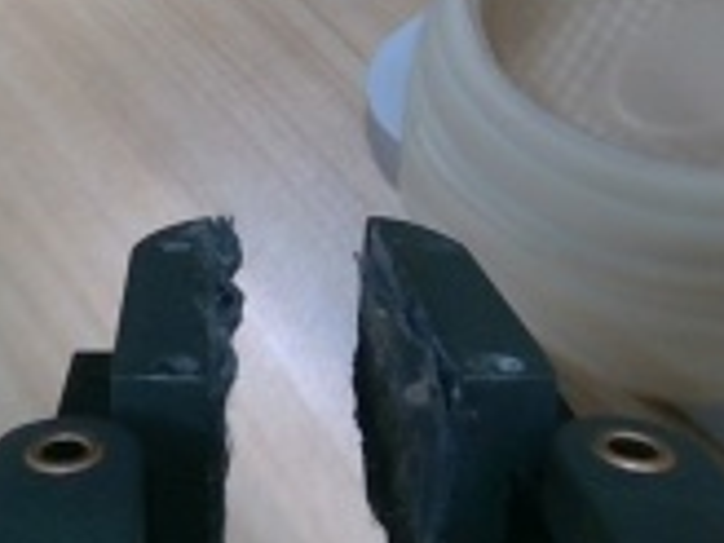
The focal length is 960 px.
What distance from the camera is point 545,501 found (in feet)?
0.257

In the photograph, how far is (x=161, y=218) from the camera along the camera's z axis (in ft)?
0.667

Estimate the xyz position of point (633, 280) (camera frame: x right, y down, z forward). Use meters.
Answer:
(0.037, 0.001, 0.143)

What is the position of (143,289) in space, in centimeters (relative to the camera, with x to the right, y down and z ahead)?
(-2.1, 0.2, 9.1)

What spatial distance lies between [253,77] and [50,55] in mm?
54

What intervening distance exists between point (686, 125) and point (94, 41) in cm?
14.5

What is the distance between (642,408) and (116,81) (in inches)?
5.38

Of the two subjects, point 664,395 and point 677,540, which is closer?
point 677,540

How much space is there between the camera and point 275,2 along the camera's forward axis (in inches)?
9.29

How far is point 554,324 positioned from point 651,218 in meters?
0.031

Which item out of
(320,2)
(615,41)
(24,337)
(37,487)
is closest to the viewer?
(37,487)

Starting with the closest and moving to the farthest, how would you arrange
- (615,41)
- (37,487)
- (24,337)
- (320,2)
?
(37,487) → (615,41) → (24,337) → (320,2)

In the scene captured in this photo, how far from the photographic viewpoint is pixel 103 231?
0.202 meters

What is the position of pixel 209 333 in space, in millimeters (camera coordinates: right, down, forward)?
(-14, 6, 85)

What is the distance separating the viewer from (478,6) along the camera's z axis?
0.471 feet

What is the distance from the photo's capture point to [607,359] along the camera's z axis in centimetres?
16.1

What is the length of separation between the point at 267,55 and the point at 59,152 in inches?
2.14

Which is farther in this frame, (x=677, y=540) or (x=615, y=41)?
(x=615, y=41)

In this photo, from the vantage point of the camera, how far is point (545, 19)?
0.160m

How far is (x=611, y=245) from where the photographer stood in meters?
0.139

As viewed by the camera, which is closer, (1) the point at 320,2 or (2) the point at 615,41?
(2) the point at 615,41

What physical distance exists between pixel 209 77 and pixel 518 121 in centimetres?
10.9

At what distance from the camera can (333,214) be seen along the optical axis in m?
0.201
